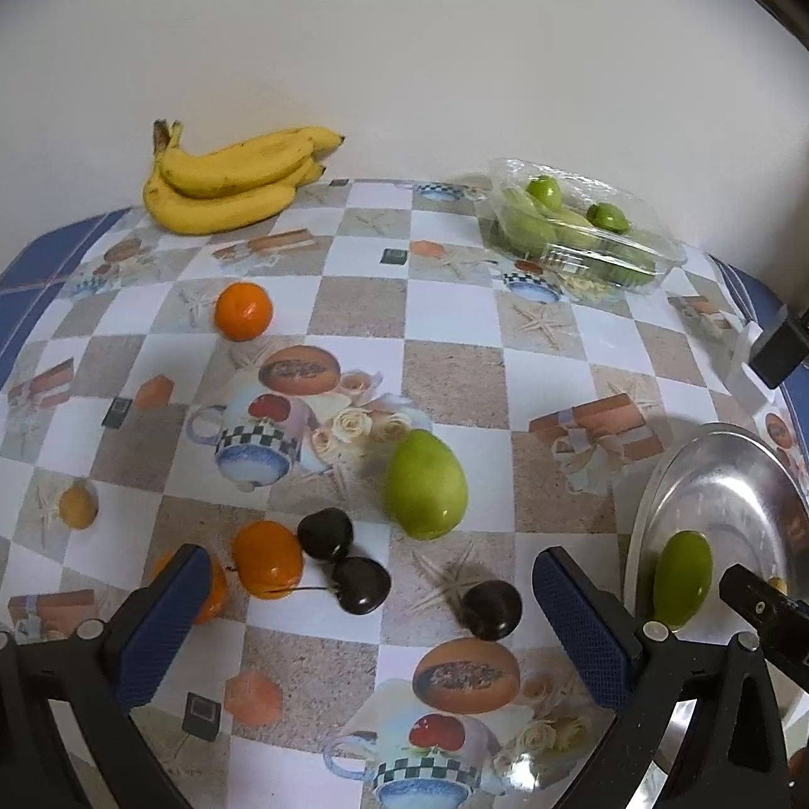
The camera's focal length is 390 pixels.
### If tape were laid horizontally from the left edge of the picture, which would it reach only using more tape, the large green fruit at [426, 485] or the lone orange at [243, 312]?
(a) the lone orange
(b) the large green fruit
b

### Would it be wrong to deny that the large green fruit at [426, 485] is to the right of the small yellow fruit at [79, 504], from the camera's perspective?
(a) no
(b) yes
b

### Suppose the robot spins its wrist half a turn around the camera's viewing axis. Would the lone orange at [243, 312] then appear left or right of the small yellow fruit at [79, 504]?
(a) left
(b) right
a

